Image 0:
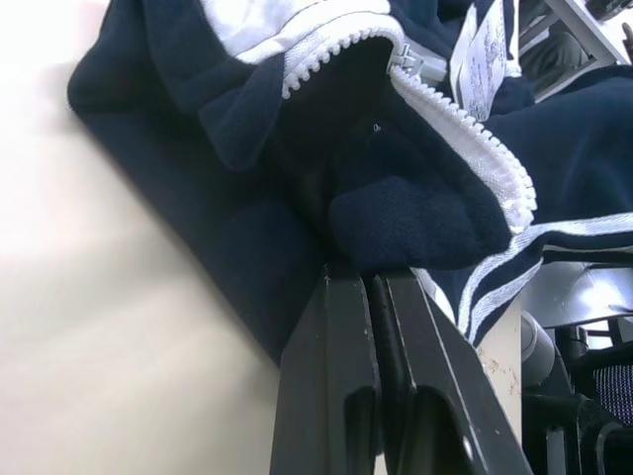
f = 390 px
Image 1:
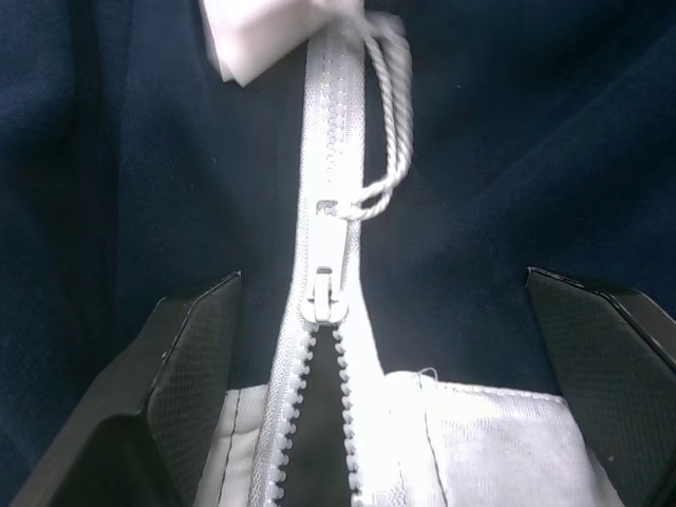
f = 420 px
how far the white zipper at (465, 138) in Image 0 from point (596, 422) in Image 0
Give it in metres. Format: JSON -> {"value_m": 0.348}
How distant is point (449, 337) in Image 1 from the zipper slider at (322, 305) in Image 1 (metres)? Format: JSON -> {"value_m": 0.032}
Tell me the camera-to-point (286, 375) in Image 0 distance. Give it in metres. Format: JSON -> {"value_m": 0.062}
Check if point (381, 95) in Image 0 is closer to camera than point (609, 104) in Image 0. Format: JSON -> {"value": true}
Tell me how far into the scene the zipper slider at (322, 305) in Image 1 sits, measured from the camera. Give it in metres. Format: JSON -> {"value_m": 0.095}
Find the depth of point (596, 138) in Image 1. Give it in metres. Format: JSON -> {"value_m": 0.100}
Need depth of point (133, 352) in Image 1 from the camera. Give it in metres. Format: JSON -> {"value_m": 0.065}
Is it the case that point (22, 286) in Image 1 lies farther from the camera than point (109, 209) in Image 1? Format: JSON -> {"value": false}
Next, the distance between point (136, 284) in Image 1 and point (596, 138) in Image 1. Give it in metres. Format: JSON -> {"value_m": 0.113}
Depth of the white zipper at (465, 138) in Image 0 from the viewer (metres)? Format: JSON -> {"value_m": 0.092}
